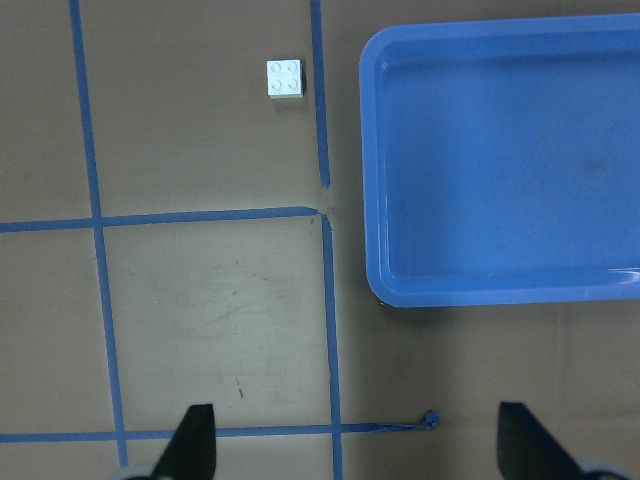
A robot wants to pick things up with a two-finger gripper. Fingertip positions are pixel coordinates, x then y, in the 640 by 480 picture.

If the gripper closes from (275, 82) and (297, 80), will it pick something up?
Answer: No

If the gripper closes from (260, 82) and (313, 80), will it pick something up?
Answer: Yes

